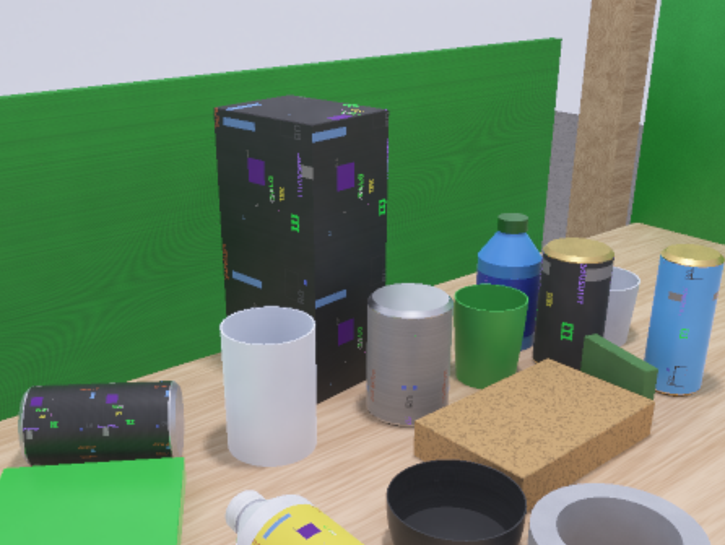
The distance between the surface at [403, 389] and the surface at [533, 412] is 109 millimeters.
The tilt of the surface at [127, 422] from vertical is 30°.
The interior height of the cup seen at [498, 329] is 77 millimeters.
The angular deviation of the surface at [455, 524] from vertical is 90°.
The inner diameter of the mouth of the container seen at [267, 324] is 74 millimeters.
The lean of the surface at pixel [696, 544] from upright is 90°.
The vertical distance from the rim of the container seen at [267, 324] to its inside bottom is 103 millimeters.
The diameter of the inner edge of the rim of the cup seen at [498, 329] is 66 millimeters.
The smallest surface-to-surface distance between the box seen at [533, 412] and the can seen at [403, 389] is 22 millimeters.
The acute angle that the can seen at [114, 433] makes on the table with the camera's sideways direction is 6°.
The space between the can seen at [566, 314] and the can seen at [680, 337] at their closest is 41 millimeters.
